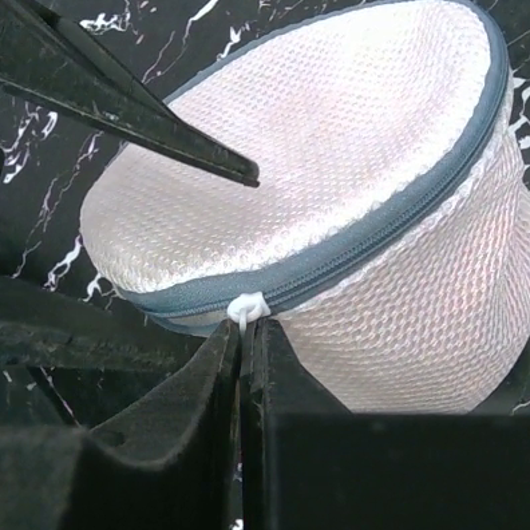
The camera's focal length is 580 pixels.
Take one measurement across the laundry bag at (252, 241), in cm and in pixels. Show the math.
Physical size: about 12.7 cm
Endpoints: (102, 272), (524, 185)
Size in the image = sqrt((524 - 102)^2 + (272 - 185)^2) = 431 px
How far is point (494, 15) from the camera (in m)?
0.312
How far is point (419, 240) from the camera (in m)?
0.148
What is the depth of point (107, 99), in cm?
12.5
